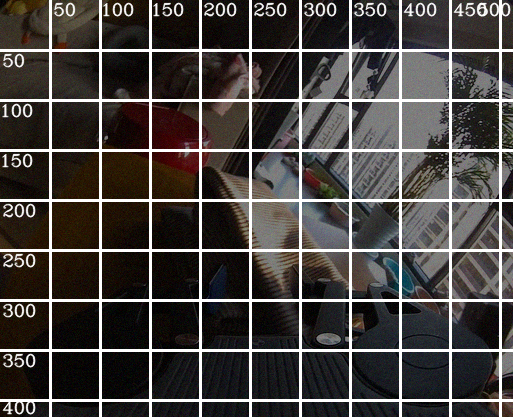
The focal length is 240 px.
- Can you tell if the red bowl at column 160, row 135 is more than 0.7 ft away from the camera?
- Yes
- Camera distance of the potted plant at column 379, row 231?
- It's 5.7 ft away.
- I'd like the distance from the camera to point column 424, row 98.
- Its depth is about 6.2 ft.
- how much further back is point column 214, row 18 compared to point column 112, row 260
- The gap is 3.0 ft.
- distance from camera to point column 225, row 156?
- Its depth is about 2.7 ft.
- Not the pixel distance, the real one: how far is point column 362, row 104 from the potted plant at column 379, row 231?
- Best guess: 6.1 ft.
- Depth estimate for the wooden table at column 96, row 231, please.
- Roughly 0.7 ft.
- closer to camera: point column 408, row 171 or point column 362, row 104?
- Point column 408, row 171 is nearer.
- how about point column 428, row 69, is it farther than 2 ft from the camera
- Yes
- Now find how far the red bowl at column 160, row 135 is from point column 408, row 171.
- About 7.9 ft apart.
